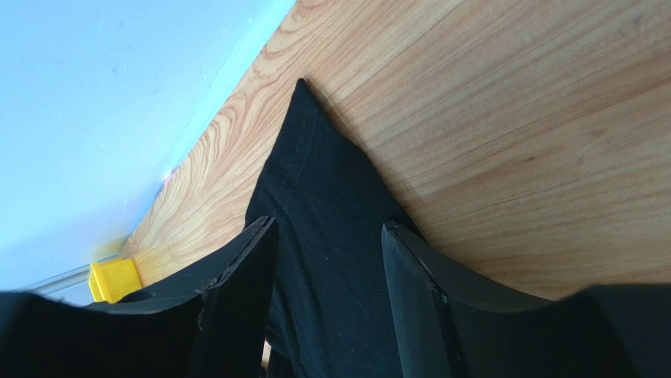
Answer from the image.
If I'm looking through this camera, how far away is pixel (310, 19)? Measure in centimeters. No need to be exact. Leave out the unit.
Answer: 16
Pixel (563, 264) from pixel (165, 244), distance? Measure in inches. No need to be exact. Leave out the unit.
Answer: 17
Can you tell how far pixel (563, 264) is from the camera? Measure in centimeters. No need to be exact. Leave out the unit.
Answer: 11
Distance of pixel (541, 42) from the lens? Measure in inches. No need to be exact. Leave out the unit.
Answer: 4
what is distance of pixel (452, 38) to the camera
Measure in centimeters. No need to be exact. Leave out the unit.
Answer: 11
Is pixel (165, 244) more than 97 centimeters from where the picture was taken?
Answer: Nope.
